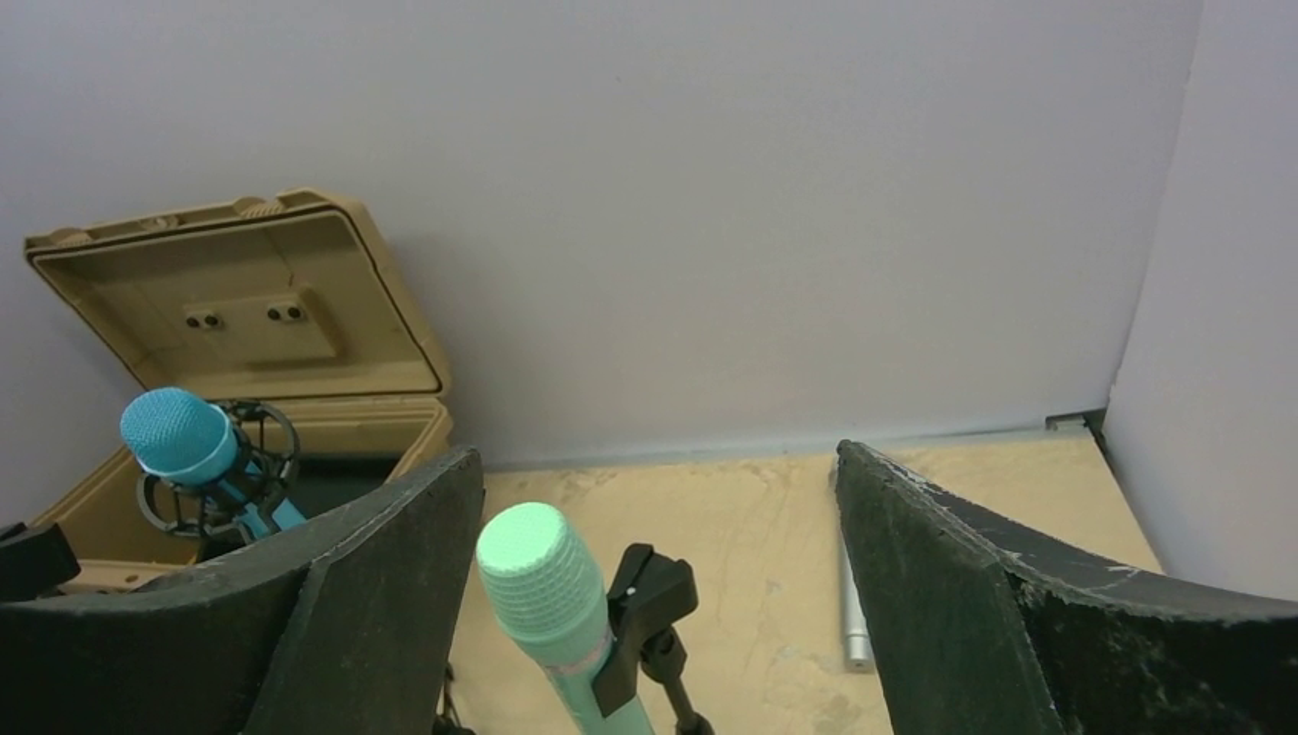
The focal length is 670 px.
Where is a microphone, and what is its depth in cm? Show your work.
Position in the image: (542, 581)
Edges: (514, 643), (608, 611)
Size in pixels = √((608 − 514)² + (643 − 611)²) = 99 px
Actual size ≈ 3.9 cm
Depth = focal length × actual size / size in pixels = 670 × 3.9 / 99 = 26.4 cm
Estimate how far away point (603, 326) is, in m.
0.732
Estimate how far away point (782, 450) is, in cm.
79.2
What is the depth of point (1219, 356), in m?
0.510
